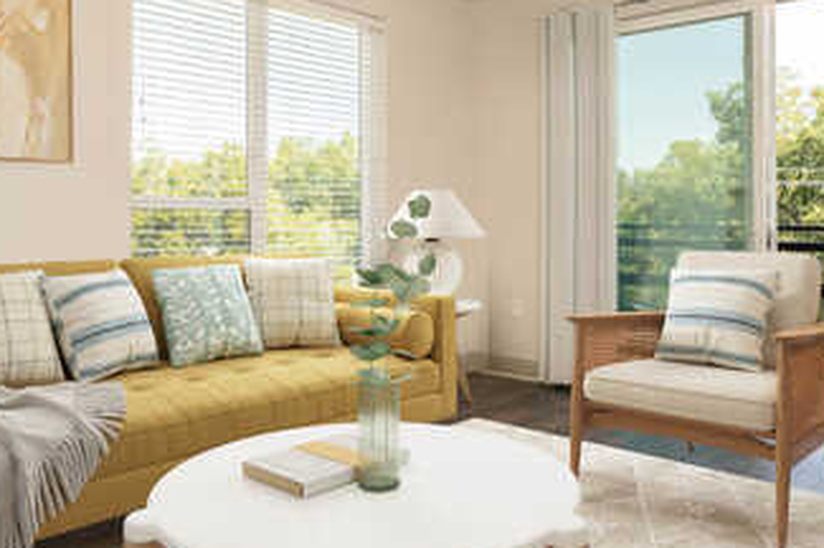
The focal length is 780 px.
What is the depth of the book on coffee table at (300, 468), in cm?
177.2
